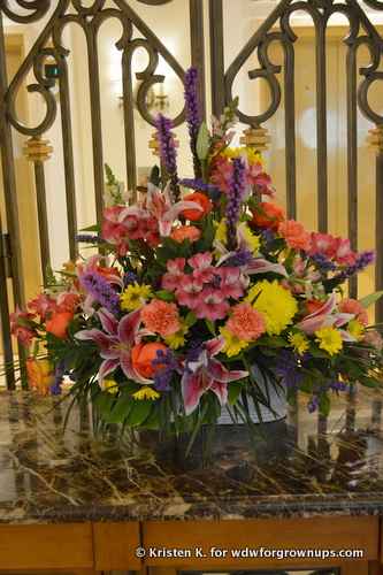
- range to the yellow daisy-like flower at (x=273, y=305): 184 cm
- 3D distance between the pink stargazer lily at (x=116, y=343) and the pink carnation at (x=161, y=317): 12 cm
- the purple flower cluster at (x=192, y=113) depth estimate: 188 cm
